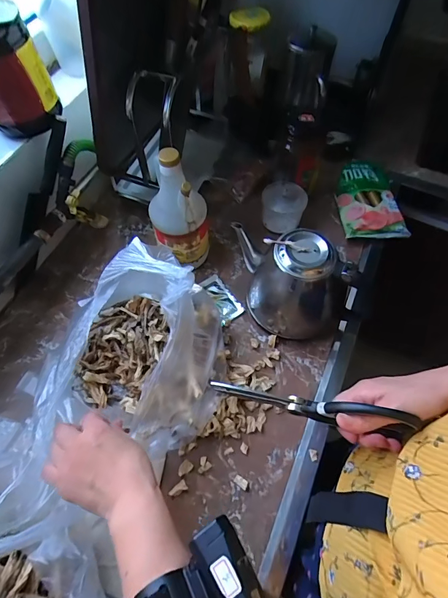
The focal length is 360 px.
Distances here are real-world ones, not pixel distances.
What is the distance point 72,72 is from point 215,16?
30.1 centimetres

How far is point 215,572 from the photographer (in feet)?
0.866

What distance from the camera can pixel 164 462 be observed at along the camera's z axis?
48.4 cm

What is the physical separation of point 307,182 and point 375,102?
0.766 feet

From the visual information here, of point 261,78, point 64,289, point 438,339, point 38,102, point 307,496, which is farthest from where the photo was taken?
point 438,339

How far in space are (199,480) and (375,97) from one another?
29.59 inches

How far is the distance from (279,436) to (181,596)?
0.258 meters

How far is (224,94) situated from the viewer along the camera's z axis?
73.6 centimetres

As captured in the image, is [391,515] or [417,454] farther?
[417,454]

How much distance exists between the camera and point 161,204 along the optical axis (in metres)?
0.511

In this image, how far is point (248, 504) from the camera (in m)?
0.456

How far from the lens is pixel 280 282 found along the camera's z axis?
535 mm

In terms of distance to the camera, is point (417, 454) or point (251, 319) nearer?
point (417, 454)

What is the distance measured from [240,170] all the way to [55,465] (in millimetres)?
598

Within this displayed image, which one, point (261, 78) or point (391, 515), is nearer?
point (391, 515)

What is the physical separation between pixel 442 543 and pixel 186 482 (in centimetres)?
32.2

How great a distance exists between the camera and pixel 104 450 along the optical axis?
13.79 inches

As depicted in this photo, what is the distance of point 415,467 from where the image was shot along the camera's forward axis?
29.2cm

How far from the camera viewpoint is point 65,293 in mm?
615

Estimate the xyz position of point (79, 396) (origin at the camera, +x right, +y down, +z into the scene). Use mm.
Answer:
(-208, 141, 513)

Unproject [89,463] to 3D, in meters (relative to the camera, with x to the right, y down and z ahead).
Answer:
(-0.132, 0.161, 0.349)

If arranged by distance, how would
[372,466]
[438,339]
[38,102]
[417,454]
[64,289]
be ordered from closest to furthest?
[417,454] → [372,466] → [38,102] → [64,289] → [438,339]

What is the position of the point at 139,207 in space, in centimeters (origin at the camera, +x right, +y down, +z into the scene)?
(-16.8, -18.1, 70.4)
